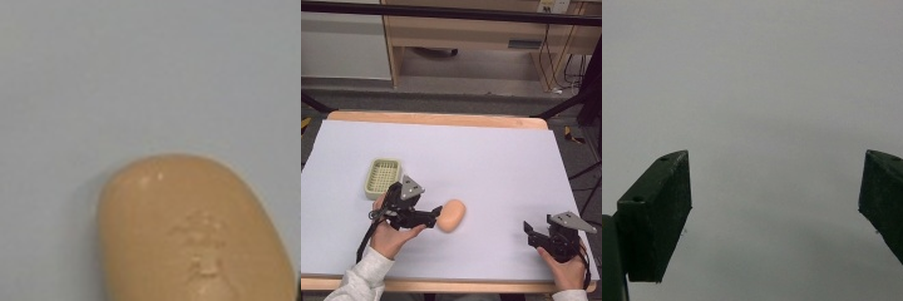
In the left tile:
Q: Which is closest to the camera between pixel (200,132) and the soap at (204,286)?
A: the soap at (204,286)
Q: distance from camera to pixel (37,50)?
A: 0.26 meters
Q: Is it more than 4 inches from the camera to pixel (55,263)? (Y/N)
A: Y
